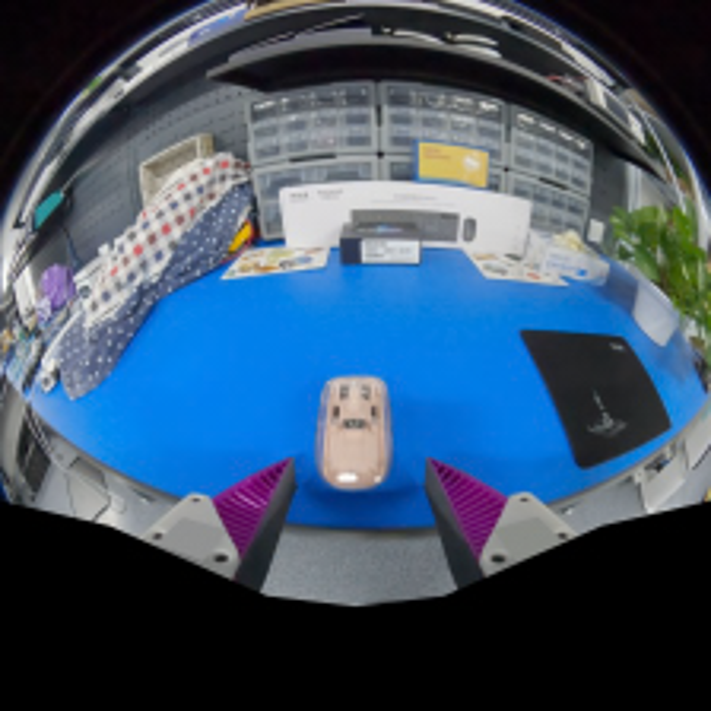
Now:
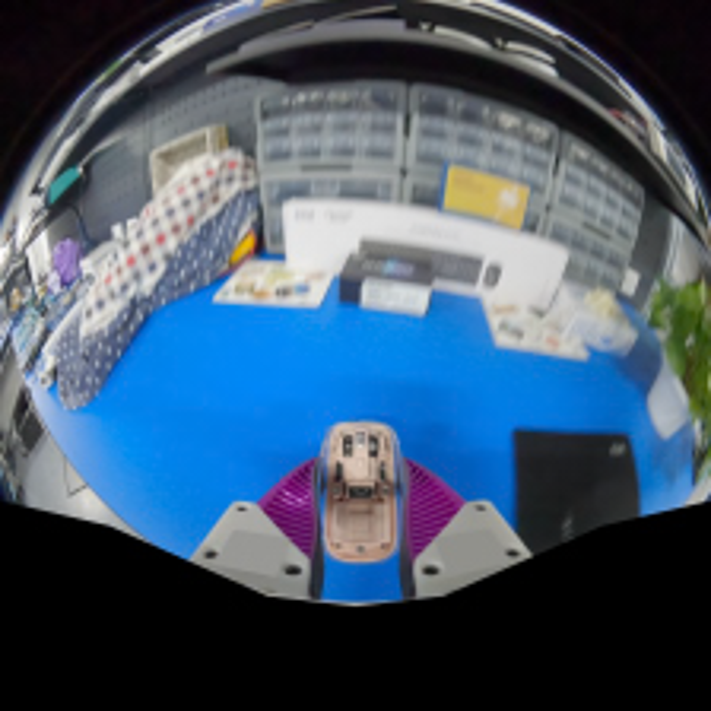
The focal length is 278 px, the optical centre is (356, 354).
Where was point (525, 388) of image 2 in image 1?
[519, 305]
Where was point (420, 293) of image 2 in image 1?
[412, 244]
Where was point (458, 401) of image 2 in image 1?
[466, 316]
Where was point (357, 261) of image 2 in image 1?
[351, 228]
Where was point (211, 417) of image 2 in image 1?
[240, 359]
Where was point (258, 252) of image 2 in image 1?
[254, 242]
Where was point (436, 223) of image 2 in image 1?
[414, 190]
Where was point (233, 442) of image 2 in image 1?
[268, 372]
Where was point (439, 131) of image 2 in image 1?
[406, 117]
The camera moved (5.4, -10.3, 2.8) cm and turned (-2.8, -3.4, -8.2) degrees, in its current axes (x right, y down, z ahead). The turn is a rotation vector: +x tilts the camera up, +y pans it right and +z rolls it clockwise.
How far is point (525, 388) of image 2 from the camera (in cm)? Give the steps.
Match in image 1: (519, 305)
Lens distortion: too large to triangulate
Depth ≈ 32.8 cm
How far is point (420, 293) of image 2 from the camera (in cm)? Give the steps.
Match in image 1: (412, 244)
Lens distortion: too large to triangulate
Depth ≈ 40.7 cm
